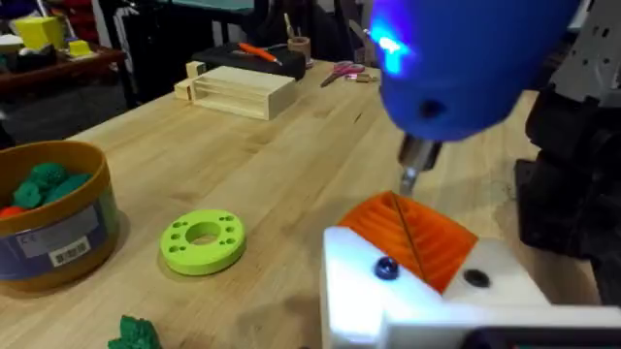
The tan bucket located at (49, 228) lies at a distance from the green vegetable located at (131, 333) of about 4.6 in.
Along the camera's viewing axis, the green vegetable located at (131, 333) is 10.9 in out.
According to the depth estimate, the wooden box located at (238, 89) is 27.4 in from the camera.
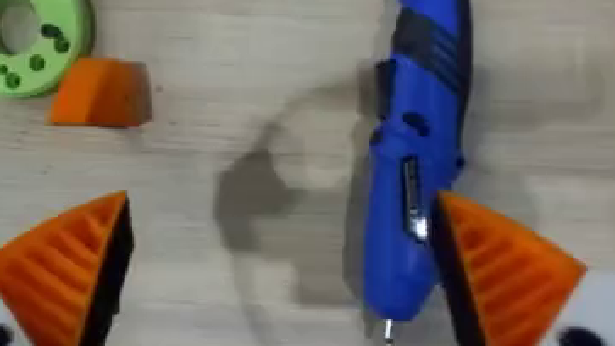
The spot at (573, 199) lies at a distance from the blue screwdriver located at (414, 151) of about 4.6 in.
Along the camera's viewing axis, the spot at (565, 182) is 15.4 in out.
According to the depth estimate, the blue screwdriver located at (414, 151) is 13.8 in from the camera.
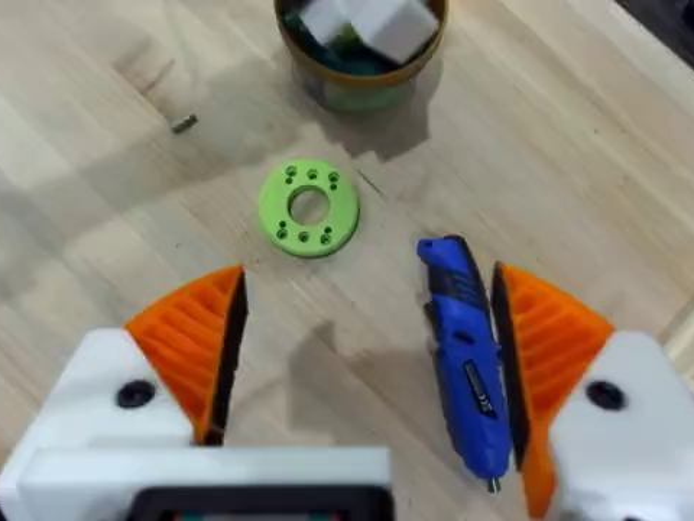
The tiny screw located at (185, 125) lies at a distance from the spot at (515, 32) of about 13.2 in.
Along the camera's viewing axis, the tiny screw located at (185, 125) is 19.5 in out.
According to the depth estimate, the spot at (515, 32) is 20.5 in from the camera.
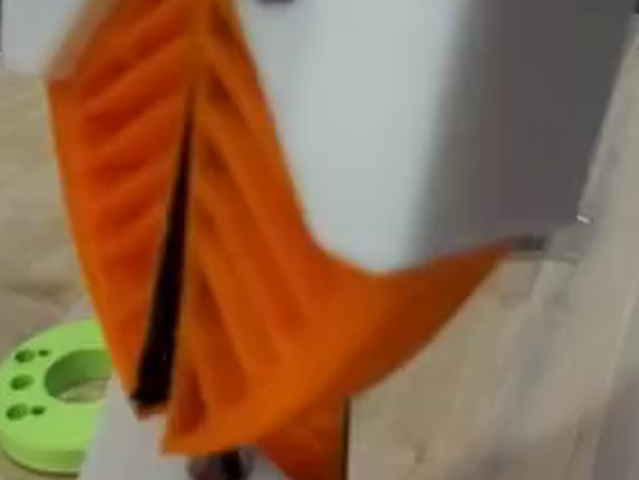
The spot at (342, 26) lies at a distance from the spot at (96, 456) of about 3.6 in.
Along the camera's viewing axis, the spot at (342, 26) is 3.4 in out.
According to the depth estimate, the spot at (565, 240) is 20.8 in from the camera.
